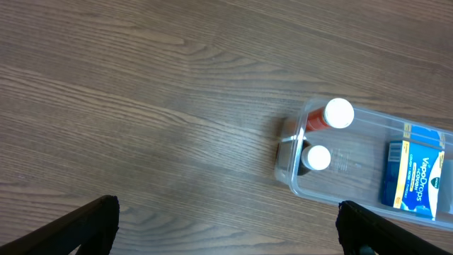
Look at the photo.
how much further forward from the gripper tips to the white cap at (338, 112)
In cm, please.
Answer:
16.9 cm.
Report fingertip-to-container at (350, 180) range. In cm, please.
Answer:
37.8 cm.
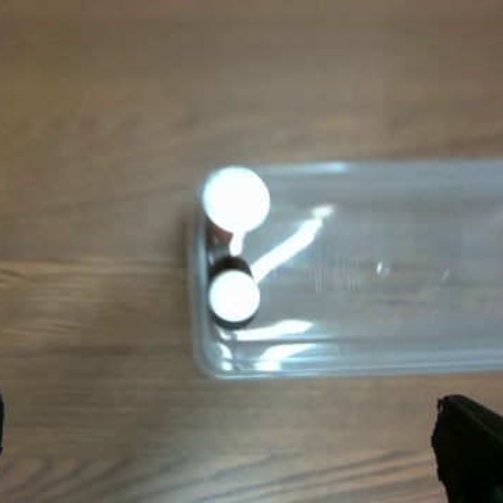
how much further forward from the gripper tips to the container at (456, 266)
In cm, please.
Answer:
27.4 cm.
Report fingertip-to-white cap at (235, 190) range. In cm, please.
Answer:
16.3 cm.
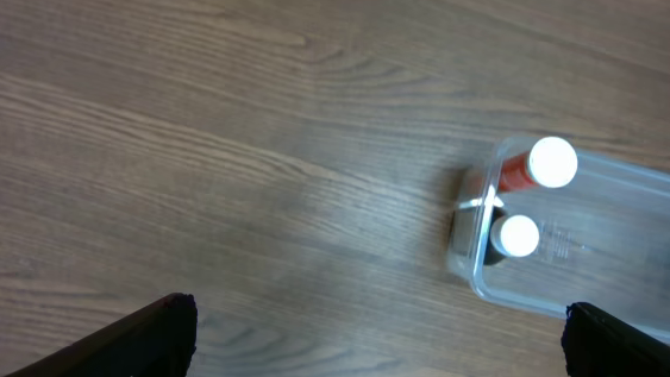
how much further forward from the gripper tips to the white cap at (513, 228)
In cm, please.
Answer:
16.4 cm.
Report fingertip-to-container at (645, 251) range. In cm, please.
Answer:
44.0 cm.
